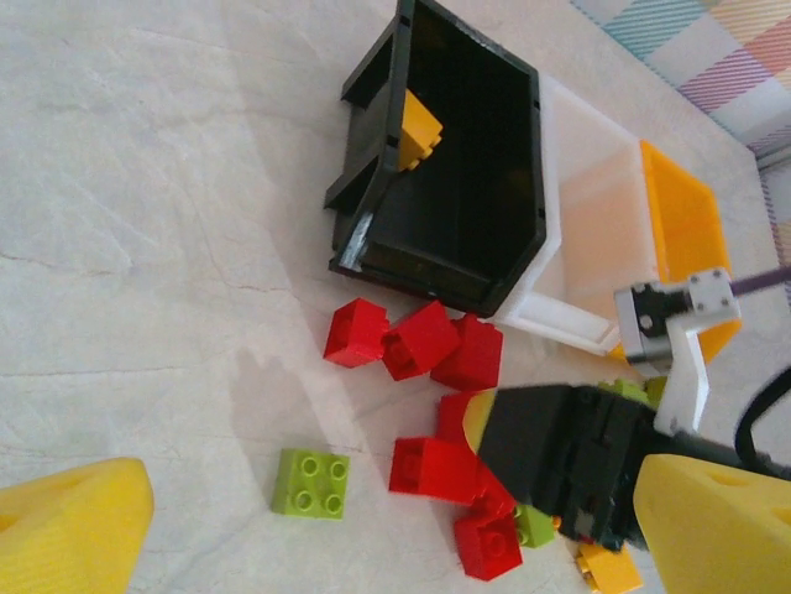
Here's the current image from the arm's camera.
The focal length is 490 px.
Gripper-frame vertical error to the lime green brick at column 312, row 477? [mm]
115mm down

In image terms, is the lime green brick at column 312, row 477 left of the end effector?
yes

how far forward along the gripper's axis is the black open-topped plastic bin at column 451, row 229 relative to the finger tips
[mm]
approx. 284mm

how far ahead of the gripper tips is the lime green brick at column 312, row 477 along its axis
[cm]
approx. 11.1cm

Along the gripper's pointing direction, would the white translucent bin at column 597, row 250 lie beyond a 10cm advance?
yes

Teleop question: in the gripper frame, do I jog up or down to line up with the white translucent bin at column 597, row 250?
down

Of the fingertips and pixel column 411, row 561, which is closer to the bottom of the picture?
pixel column 411, row 561

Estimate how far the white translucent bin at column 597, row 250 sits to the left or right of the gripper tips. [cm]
17.5cm right

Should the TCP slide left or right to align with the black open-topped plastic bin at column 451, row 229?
right

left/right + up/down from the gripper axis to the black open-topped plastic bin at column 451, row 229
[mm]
48mm right, then 42mm down

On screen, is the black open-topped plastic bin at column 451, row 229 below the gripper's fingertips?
no

